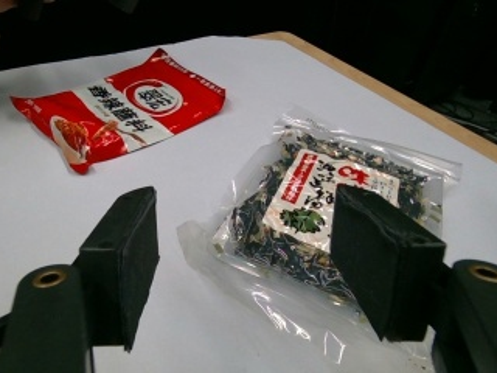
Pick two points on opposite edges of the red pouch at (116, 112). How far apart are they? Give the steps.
Physical size ≈ 21.0 cm
Opposite edges: (47, 135), (210, 82)
Size in pixels = √((210 − 47)² + (135 − 82)²) = 171 px
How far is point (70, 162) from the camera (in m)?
0.326
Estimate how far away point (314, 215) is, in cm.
28.1
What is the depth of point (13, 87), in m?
0.438
